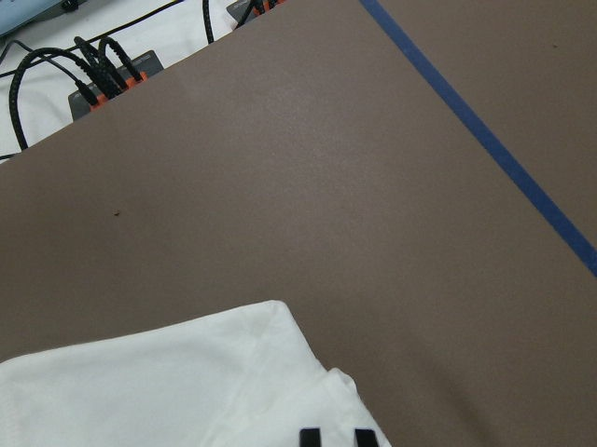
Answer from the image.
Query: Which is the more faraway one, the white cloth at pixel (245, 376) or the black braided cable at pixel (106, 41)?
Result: The black braided cable.
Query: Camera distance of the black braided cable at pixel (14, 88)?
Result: 31.0 cm.
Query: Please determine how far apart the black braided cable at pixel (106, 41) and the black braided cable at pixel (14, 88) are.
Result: 7.8 cm.
